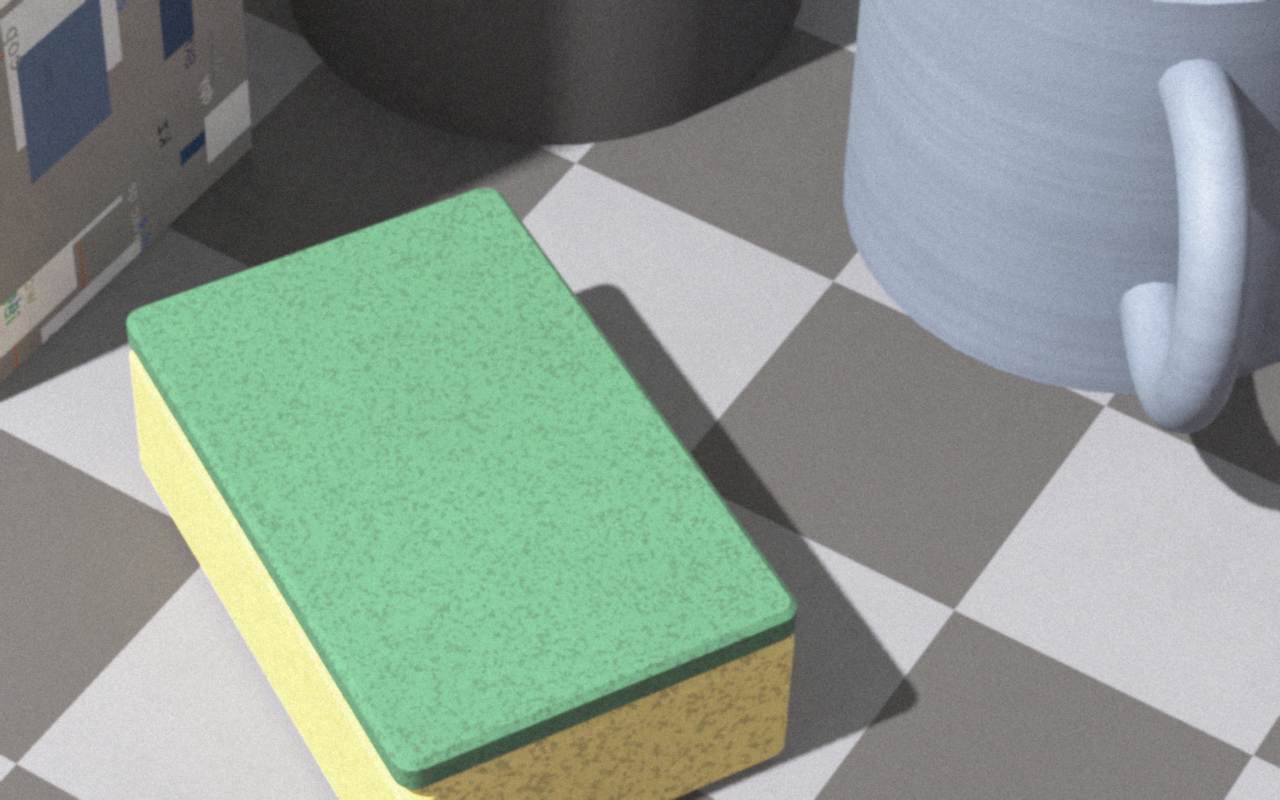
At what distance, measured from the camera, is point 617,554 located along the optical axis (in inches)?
19.84

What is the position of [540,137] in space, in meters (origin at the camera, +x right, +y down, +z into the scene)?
(-0.016, -0.042, 0.603)

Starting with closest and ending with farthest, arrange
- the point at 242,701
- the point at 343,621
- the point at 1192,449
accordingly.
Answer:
the point at 343,621 → the point at 242,701 → the point at 1192,449

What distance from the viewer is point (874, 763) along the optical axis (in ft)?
1.71

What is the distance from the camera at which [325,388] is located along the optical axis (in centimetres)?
52.3

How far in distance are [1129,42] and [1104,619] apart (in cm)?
8.4

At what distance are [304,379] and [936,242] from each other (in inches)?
4.03

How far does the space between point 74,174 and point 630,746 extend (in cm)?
12.8

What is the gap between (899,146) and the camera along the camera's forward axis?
22.11 inches

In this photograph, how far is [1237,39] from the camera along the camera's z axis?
51.8 cm

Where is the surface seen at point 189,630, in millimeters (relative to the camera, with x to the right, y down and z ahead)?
(-64, 33, 535)

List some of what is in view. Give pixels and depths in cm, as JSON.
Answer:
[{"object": "mug", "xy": [1075, 188], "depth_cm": 54.1}]

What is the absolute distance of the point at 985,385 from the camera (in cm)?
57.1

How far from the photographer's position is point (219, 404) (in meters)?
0.52

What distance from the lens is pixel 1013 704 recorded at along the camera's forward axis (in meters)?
0.53

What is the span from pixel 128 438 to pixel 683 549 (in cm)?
10.0

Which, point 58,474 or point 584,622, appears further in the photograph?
point 58,474

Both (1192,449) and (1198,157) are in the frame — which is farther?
(1192,449)
